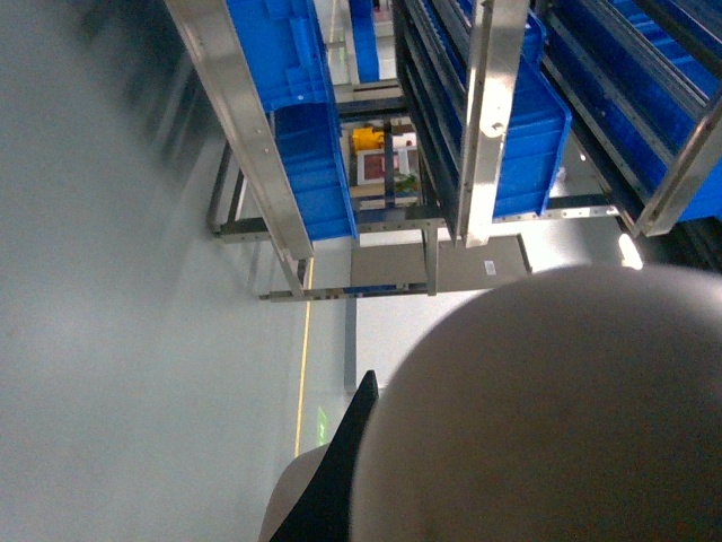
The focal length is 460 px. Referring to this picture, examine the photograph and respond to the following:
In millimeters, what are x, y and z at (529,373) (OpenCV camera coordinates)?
(24, 14, 70)

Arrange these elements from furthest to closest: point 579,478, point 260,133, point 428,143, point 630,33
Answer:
point 428,143 → point 630,33 → point 260,133 → point 579,478

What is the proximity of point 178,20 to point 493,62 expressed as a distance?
620 mm

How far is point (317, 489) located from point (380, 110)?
6.763ft

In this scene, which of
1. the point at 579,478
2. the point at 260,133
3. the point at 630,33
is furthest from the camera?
the point at 630,33

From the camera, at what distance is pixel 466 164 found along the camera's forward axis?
116.0 cm

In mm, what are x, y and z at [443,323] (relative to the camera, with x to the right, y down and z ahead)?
(14, 8, 87)

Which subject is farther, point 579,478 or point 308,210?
point 308,210

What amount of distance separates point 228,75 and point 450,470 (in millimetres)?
1045

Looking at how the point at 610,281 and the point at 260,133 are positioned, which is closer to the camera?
the point at 610,281

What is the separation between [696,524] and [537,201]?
136.4 cm

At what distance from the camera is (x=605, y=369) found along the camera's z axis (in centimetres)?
6.6

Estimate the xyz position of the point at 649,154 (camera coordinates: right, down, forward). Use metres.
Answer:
(0.834, -0.385, 1.357)

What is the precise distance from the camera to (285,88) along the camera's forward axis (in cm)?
105.8

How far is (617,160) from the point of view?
4.841 ft

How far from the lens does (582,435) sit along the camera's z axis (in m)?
0.062

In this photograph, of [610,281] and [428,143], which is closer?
[610,281]

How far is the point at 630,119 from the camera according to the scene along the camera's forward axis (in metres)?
1.371

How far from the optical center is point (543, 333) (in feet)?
0.239

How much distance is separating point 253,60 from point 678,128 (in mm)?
1124

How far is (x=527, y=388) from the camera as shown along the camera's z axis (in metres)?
0.068

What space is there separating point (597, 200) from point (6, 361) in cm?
158.9

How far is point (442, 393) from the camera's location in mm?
75
